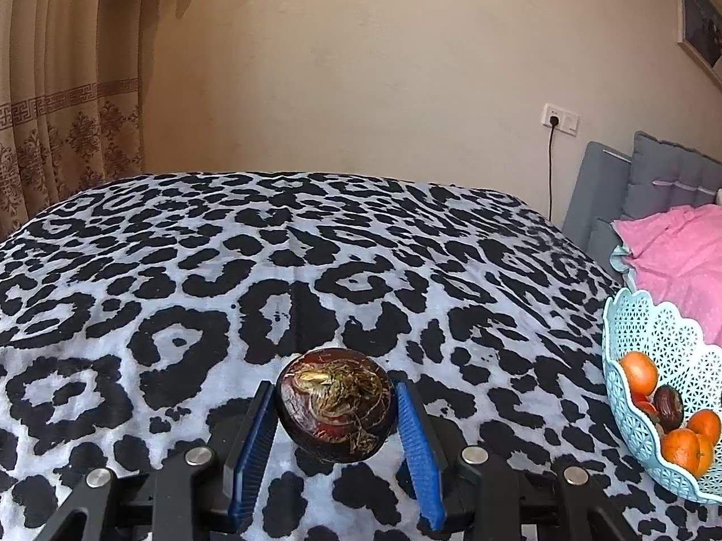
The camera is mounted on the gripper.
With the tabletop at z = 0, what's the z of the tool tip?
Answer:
54 mm
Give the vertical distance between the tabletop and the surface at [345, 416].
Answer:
70 mm
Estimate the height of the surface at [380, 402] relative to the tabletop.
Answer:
70 mm
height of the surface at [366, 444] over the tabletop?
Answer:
62 mm
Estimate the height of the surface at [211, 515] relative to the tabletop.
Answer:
83 mm
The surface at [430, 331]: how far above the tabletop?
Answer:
0 mm
